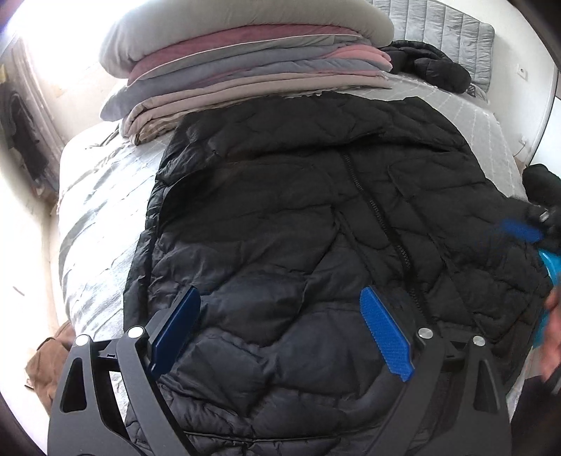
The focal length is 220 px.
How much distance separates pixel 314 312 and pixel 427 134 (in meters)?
0.412

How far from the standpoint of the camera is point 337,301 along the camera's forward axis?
0.551ft

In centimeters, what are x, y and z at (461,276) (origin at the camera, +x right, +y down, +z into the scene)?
(21.5, 5.5, 18.1)

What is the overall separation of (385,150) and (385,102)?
20.9cm

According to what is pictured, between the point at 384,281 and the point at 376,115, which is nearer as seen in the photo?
the point at 384,281

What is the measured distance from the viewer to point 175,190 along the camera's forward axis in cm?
24.0

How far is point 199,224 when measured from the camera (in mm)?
239

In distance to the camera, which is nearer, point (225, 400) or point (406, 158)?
point (225, 400)

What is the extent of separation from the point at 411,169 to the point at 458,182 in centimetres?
9.4

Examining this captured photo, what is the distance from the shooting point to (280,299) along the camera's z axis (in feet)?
0.559

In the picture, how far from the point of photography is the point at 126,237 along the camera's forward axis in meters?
0.259

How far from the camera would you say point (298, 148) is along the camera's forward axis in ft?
1.029

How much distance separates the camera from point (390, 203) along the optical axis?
259mm

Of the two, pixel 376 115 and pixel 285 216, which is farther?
pixel 376 115

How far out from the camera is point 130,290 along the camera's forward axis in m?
0.195

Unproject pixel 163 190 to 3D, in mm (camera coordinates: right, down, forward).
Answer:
(-171, -57, 286)

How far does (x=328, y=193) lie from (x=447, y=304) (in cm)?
19.3

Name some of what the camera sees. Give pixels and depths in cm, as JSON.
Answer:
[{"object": "bed", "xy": [98, 197], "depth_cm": 34.0}, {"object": "black jacket", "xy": [301, 225], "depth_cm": 23.2}]
